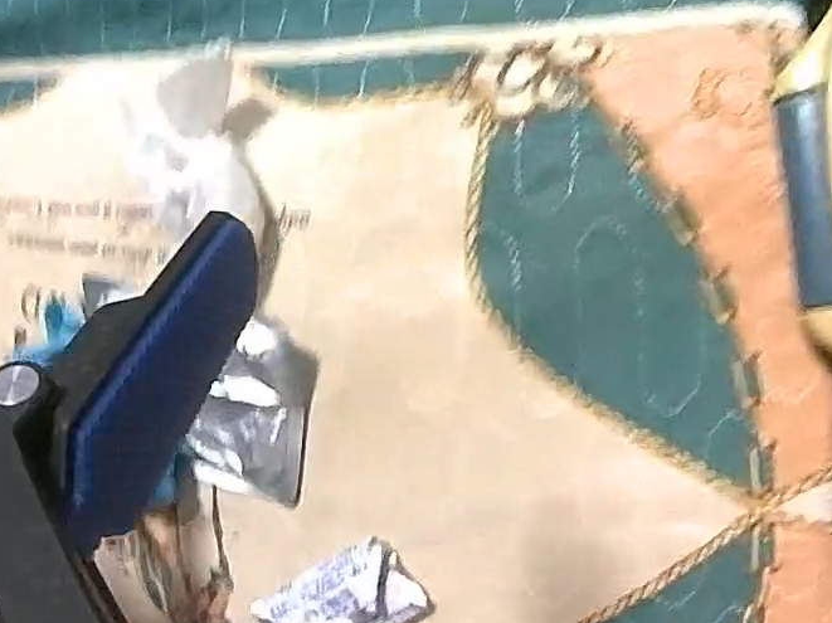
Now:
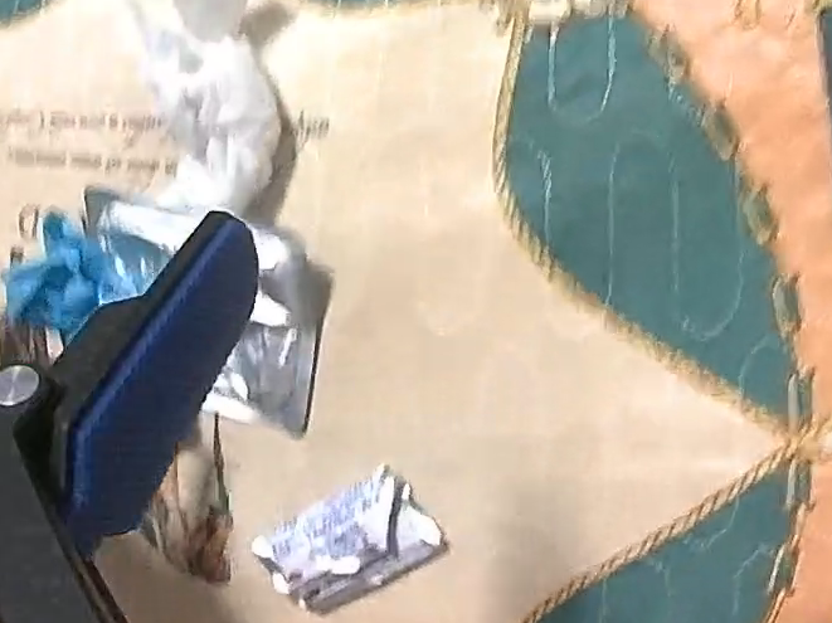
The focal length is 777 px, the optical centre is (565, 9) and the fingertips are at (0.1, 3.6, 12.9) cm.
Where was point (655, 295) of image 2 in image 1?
[621, 374]
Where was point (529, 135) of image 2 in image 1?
[498, 225]
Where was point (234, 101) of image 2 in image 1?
[219, 196]
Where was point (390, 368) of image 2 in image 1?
[375, 444]
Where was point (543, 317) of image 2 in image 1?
[516, 396]
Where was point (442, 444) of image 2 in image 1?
[425, 514]
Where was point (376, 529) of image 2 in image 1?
[366, 593]
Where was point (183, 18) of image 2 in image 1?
[168, 115]
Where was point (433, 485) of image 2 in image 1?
[418, 552]
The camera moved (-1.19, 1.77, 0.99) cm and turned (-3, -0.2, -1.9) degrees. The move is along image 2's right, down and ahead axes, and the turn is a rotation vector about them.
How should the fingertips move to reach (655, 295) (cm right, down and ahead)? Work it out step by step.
Same point in image 1: (621, 374)
Lens distortion: significant, but it mostly cancels in the depth
Without the rotation = (621, 374) rotated by (3, 0.2, 1.9) degrees = (611, 327)
Parallax in x = 611 - 655 = -44 px
Pixels from centre = 611 - 565 = 46 px
Depth = (focal length * move right - pixels from centre * move ahead) / parallax = (777 * (-1.19) - 46 * 0.99) / (-44) = (-924.63 - 45.54) / (-44) = -970.17 / (-44) = 22.0 cm
Right of the camera ~ 2.7 cm
Down from the camera ~ 8.5 cm
Offset = (right, down, depth) - fingertips = (2.7, 8.5, 22.0) - (0.1, 3.6, 12.9) = (2.6, 4.9, 9.1) cm
Between the fingers? no
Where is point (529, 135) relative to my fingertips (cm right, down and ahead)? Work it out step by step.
Same point in image 1: (498, 225)
Lens distortion: too large to triangulate
Estimated depth ~ 24.0 cm
Right of the camera = (x - centre x) * depth / focal length = (529 - 565) * 24.0 / 777 = -1.1 cm
Down from the camera = (y - centre y) * depth / focal length = (135 - 9) * 24.0 / 777 = 3.9 cm
Offset = (right, down, depth) - fingertips = (-1.1, 3.9, 24.0) - (0.1, 3.6, 12.9) = (-1.2, 0.3, 11.1) cm
Between the fingers? no
